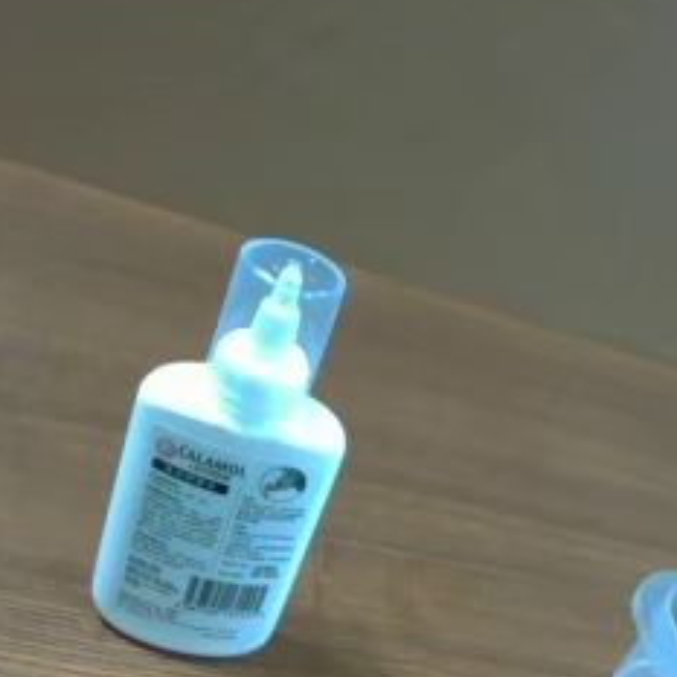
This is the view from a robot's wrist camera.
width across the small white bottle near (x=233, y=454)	6.0 centimetres
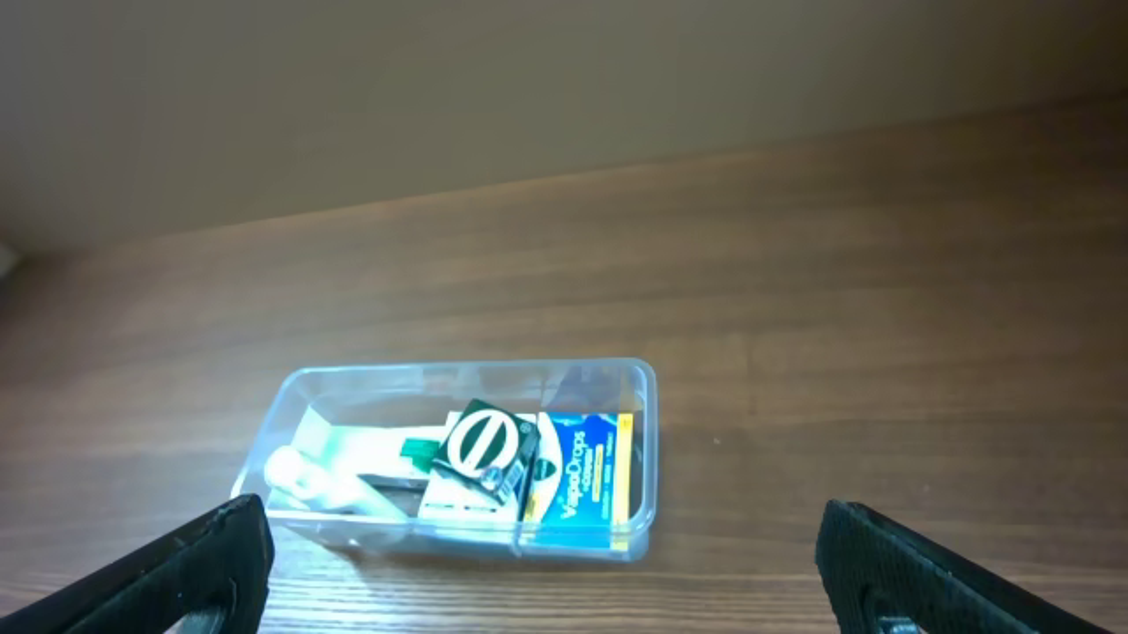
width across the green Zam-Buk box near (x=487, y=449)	6.9 centimetres
